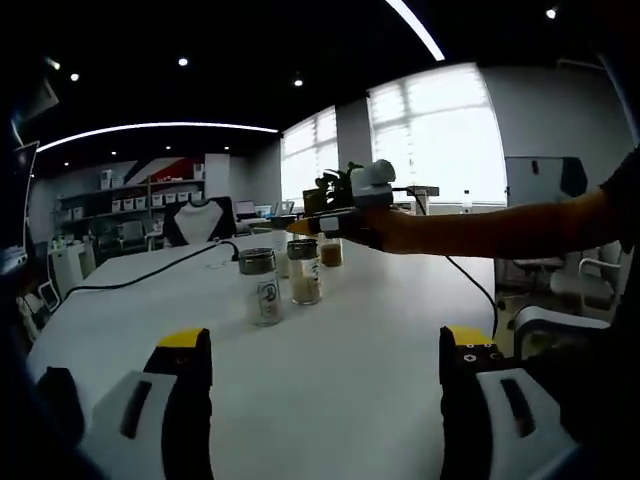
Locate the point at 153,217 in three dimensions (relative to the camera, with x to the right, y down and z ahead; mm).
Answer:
(-3708, -451, 3358)

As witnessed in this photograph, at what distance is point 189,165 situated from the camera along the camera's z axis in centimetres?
408.5

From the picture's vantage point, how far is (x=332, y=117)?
122.18 inches

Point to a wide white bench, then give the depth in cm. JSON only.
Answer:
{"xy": [330, 380], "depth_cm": 14.1}

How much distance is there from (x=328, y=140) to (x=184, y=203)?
9.038 ft

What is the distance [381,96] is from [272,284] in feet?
10.161

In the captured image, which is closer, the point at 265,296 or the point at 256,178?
the point at 265,296

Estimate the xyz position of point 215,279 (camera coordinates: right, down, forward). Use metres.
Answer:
(-0.238, 0.088, 0.401)

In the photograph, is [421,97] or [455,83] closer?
[455,83]

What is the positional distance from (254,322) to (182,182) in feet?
16.748

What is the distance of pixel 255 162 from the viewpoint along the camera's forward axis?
498.5cm

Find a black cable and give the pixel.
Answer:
(151, 274)

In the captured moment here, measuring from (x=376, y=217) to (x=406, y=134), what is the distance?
8.275ft

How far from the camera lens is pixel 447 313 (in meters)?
0.221

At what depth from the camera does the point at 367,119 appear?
2.590m

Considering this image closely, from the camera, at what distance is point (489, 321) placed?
0.590ft

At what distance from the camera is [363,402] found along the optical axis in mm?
114

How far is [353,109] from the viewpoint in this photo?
2.728 m
